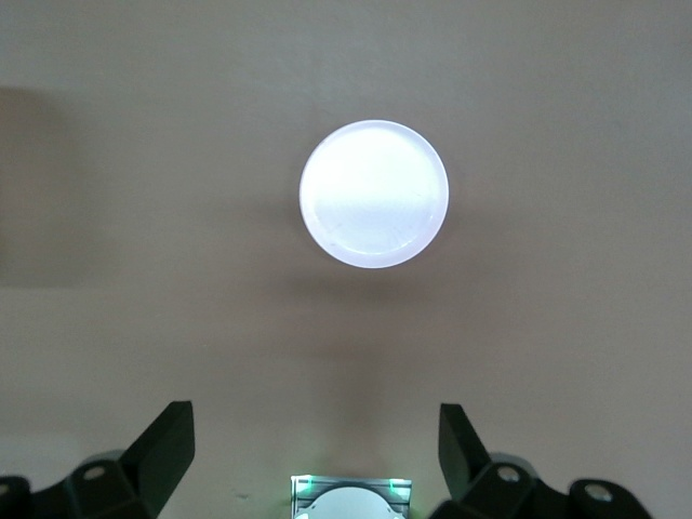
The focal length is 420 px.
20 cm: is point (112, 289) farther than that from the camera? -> yep
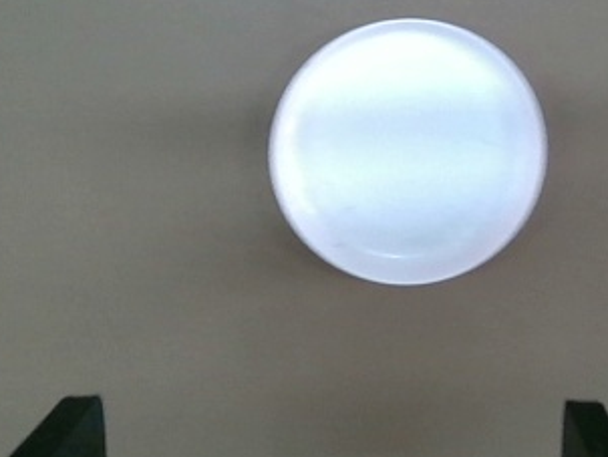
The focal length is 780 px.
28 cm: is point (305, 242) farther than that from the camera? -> yep
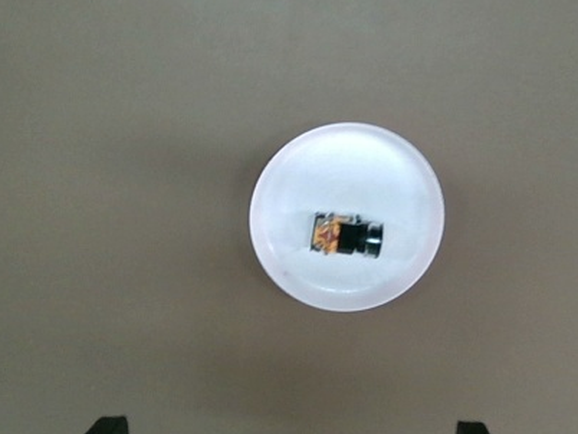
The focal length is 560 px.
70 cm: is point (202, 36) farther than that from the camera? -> nope
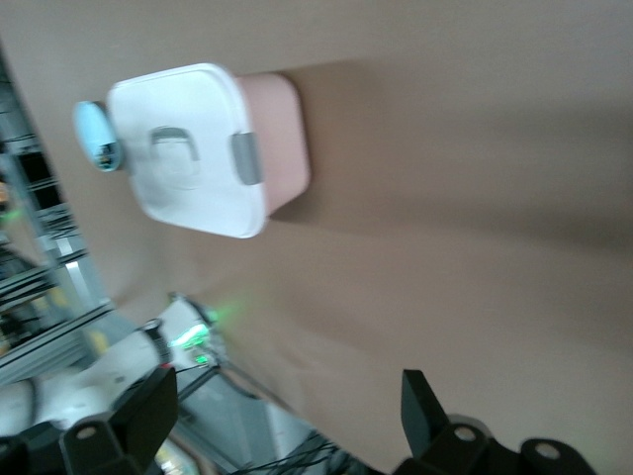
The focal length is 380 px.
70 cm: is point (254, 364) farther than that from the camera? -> yep
